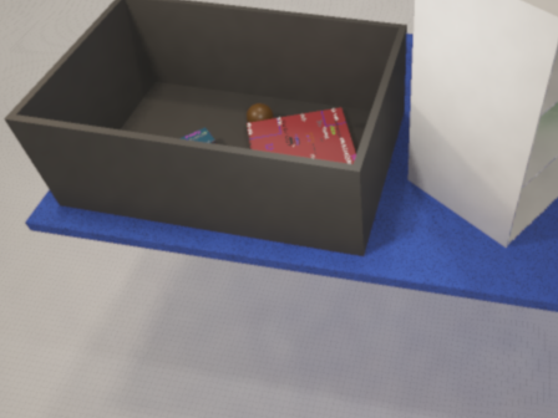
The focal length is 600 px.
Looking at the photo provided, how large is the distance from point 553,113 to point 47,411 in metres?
1.471

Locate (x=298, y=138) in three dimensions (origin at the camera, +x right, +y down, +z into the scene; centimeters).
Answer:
(3.9, -13.8, 118.7)

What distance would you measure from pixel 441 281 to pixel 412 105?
31.0 centimetres

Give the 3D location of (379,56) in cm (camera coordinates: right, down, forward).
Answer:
(20.1, -30.8, 118.9)

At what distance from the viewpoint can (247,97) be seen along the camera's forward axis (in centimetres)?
138.3

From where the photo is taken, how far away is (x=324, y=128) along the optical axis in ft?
3.925

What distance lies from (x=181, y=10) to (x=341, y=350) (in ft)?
3.202

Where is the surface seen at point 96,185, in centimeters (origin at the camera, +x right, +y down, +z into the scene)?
(-32.0, -4.2, 114.6)

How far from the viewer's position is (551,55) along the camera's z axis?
0.720m

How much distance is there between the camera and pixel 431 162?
1065 mm

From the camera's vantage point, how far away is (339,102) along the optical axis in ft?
4.324

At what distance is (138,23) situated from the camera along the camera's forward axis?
1338mm

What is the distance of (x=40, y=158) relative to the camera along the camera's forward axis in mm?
1133

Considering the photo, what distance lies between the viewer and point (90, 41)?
1222 mm

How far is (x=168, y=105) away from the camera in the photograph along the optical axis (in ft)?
4.586

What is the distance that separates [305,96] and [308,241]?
1.328 ft
